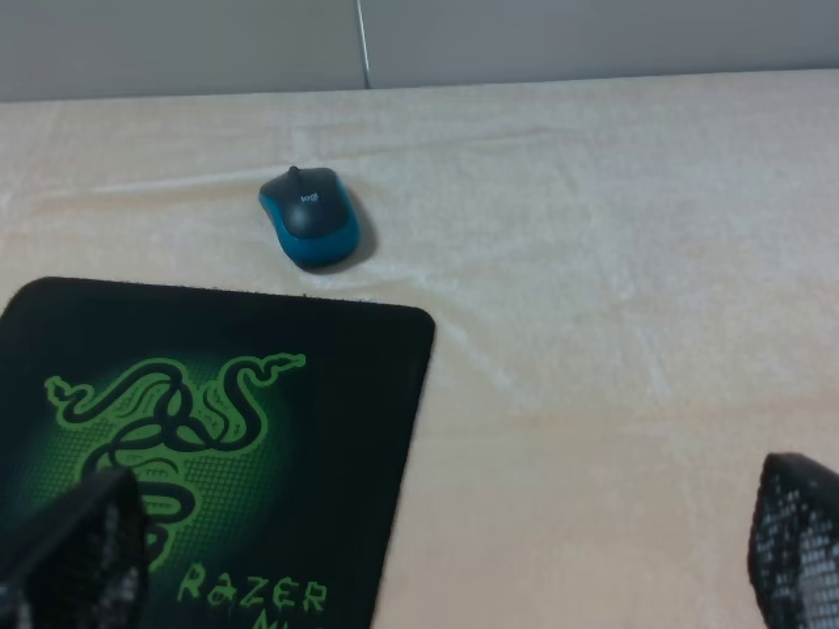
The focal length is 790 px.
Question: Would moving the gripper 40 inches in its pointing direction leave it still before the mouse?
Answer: no

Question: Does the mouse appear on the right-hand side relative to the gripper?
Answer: no

